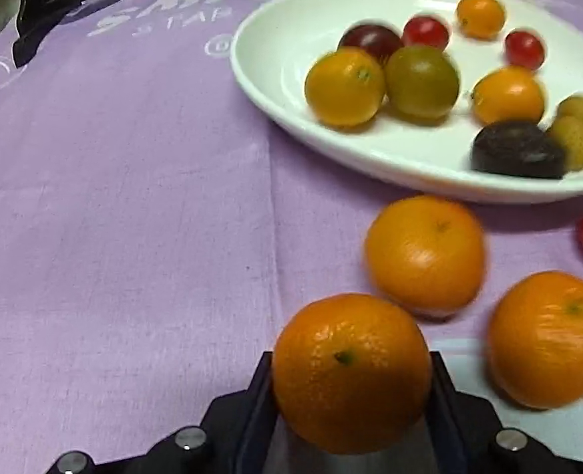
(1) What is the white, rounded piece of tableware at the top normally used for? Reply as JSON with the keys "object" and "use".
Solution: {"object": "bowl", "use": "holding or serving food"}
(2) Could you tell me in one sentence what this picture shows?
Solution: A dark gripper is at an orange citrus fruit on a purple cloth, with more orange fruits nearby and a white dish of small colorful fruits behind them.
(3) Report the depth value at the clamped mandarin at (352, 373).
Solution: 9.2 cm
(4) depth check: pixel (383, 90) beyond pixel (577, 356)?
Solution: yes
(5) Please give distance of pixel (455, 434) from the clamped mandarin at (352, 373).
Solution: 2.8 cm
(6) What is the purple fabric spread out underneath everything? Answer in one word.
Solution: Tablecloth
